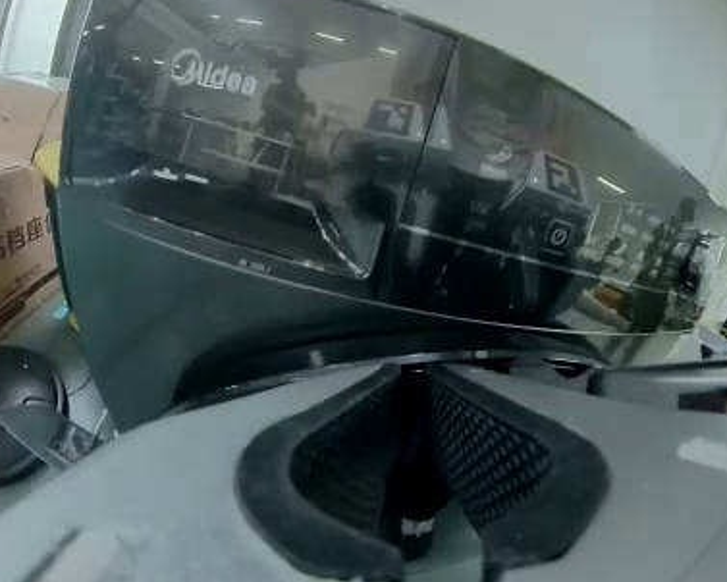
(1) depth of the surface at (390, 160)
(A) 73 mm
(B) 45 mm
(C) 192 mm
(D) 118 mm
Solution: (D) 118 mm
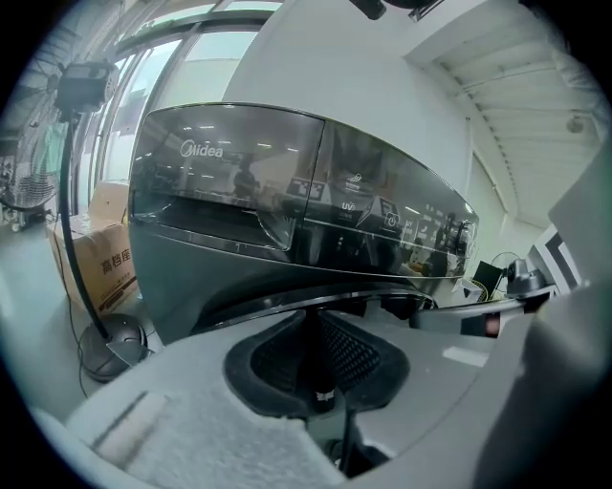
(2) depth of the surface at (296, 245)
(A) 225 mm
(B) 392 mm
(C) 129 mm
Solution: (C) 129 mm
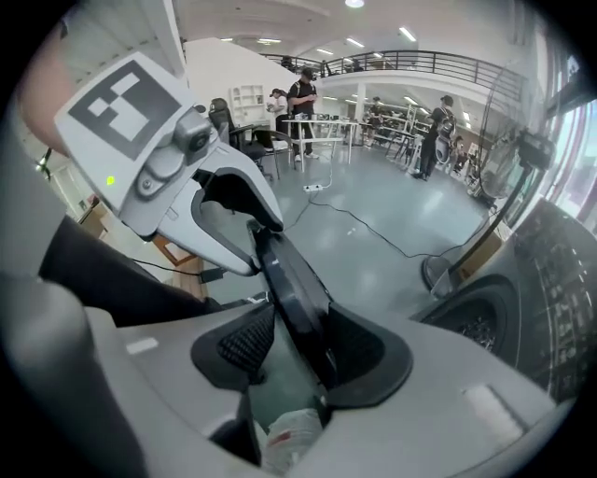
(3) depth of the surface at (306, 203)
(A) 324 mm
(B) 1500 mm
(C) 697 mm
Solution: (B) 1500 mm
